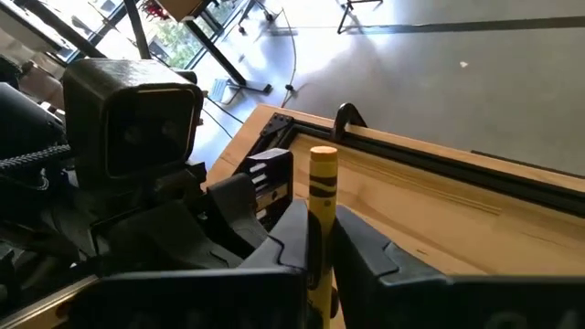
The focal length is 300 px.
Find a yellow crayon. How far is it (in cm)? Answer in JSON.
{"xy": [324, 153], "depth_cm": 8.8}
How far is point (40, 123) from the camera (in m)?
0.159
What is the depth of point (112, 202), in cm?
13.0
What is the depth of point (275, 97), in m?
2.324
